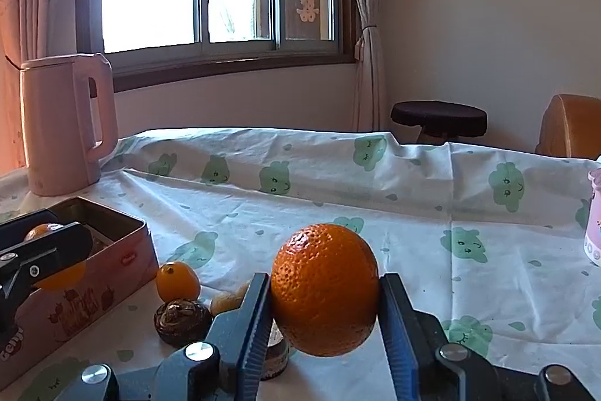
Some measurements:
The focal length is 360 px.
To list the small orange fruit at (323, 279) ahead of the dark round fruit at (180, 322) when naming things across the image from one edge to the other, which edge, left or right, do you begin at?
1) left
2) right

2

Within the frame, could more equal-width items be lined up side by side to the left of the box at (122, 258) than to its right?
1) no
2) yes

1

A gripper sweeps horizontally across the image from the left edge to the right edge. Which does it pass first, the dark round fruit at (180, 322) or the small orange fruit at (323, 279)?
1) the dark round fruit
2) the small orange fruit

1

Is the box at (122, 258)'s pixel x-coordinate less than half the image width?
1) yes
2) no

1

